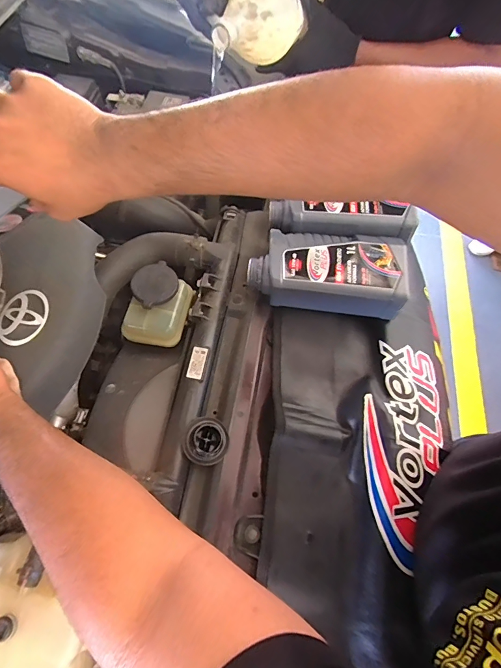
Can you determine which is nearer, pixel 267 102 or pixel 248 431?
pixel 267 102

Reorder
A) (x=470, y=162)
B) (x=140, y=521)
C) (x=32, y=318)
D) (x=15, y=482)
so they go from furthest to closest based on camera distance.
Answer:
(x=32, y=318)
(x=15, y=482)
(x=140, y=521)
(x=470, y=162)

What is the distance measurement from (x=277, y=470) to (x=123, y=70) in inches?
35.05

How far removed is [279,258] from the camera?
0.509 metres

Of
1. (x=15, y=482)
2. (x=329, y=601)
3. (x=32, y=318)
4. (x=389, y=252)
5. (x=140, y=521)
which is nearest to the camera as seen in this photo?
(x=140, y=521)

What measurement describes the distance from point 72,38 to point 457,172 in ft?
3.032

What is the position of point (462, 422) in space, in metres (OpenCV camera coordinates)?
(0.990, 0.411, 1.717)

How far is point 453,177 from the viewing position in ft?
0.772

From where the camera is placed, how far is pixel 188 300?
555 mm

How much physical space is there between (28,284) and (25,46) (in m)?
0.698

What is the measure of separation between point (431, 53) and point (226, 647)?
0.840 meters

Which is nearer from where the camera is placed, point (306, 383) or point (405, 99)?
point (405, 99)

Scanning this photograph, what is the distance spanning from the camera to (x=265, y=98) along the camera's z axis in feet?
0.816

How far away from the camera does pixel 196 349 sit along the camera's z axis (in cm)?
50.0

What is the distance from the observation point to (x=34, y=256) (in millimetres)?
482

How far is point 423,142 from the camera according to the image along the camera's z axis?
9.13 inches

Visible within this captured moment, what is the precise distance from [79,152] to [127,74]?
0.719m

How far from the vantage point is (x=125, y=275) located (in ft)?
1.821

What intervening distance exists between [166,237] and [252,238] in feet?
0.447

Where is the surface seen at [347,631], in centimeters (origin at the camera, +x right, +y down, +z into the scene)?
(10.1, 30.9, 38.3)

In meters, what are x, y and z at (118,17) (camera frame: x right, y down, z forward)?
(-0.282, -0.678, 0.789)

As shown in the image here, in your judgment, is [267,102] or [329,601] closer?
[267,102]

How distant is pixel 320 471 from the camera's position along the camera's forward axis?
1.474ft
